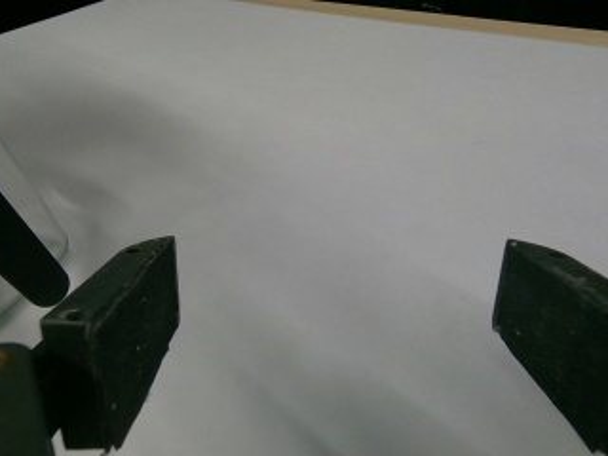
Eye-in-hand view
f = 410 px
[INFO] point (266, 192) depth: 21 centimeters.
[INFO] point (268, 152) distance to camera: 24 centimeters.
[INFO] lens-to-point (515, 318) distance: 9 centimeters.
